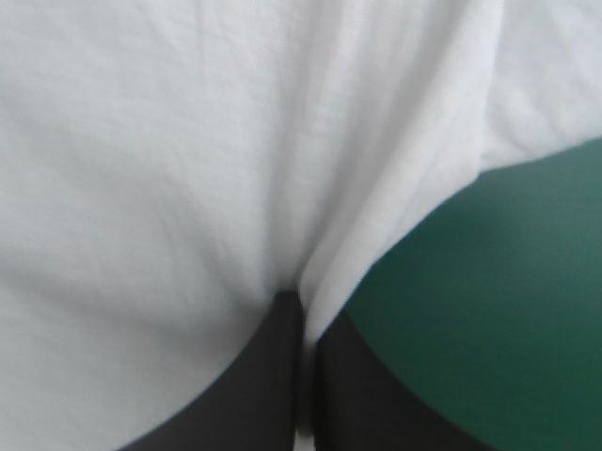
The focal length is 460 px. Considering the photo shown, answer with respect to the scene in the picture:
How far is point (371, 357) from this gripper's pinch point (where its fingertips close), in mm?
37

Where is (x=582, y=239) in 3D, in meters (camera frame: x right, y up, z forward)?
(0.059, -0.007, 0.097)

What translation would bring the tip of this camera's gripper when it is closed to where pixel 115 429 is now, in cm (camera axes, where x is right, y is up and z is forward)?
(-5.0, -2.7, 0.0)

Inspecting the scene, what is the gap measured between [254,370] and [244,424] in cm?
1.7

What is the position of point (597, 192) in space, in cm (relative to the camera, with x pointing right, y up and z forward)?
(5.9, 0.2, 9.3)

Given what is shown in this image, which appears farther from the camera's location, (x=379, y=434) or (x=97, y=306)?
(x=97, y=306)

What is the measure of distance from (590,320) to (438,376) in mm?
35

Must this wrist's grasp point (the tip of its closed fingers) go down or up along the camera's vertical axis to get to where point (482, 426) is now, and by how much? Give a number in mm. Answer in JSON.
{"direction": "down", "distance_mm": 23}

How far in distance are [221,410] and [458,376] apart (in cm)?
6.4

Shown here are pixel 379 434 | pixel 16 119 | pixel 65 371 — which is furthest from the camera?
pixel 65 371

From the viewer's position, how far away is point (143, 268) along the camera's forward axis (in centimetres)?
10.6

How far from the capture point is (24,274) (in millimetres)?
105

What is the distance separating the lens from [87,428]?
0.398ft

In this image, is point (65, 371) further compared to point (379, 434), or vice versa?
point (65, 371)

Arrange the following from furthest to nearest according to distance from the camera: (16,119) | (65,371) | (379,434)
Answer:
(65,371), (16,119), (379,434)

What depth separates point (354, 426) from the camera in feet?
0.212

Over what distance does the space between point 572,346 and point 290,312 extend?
64 millimetres

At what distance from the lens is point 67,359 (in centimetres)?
11.3

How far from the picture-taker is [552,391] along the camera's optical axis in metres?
0.111

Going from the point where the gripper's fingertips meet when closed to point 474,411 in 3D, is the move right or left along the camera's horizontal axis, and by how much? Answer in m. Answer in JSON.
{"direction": "right", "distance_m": 0.041}

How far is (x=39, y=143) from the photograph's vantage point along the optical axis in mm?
95

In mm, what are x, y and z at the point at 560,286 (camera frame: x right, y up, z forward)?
(56, -18, 101)

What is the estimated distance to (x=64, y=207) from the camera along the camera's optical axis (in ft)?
0.328

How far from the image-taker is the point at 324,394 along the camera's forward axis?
79 mm

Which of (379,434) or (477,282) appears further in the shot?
(477,282)

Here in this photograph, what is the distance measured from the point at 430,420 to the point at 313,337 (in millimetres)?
36

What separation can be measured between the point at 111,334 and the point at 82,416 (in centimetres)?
2.7
